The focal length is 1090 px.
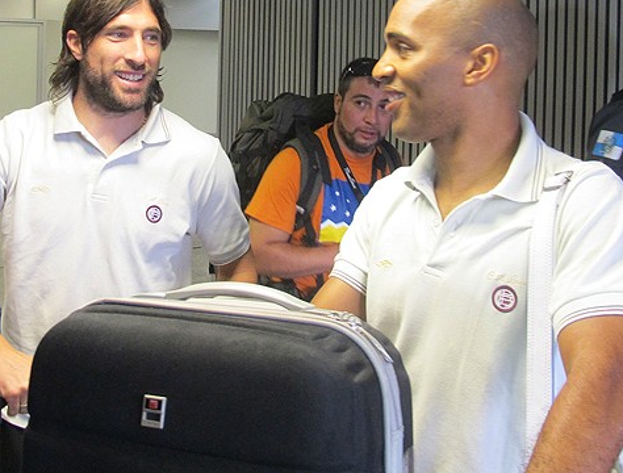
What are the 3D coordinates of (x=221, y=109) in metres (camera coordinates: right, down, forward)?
(-0.54, -0.77, 6.58)

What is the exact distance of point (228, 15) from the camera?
21.2 ft

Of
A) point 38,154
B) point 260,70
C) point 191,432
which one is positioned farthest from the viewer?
point 260,70

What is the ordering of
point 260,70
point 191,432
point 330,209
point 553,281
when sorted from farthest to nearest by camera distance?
1. point 260,70
2. point 330,209
3. point 553,281
4. point 191,432

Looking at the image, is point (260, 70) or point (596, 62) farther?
point (260, 70)

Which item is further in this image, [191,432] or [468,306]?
[468,306]

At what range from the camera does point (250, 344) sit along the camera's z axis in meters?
1.40

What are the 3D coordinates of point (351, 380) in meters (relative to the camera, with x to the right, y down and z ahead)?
(0.05, 0.18, 1.37)

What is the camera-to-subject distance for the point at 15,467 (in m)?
2.04

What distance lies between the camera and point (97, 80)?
2.53 metres

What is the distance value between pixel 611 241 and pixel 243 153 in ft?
8.92

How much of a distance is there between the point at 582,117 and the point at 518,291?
2896 mm

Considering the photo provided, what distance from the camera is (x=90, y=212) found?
2.47 metres

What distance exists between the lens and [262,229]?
12.5ft

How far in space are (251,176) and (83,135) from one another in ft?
5.70

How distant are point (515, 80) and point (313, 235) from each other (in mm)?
1951

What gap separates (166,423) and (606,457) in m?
0.59

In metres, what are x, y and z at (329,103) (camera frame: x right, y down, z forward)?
(0.07, -0.53, 4.35)

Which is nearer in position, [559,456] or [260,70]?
[559,456]

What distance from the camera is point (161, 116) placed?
2.62 m

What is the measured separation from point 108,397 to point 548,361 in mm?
676

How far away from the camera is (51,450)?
1.53m

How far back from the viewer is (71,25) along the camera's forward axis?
8.59ft
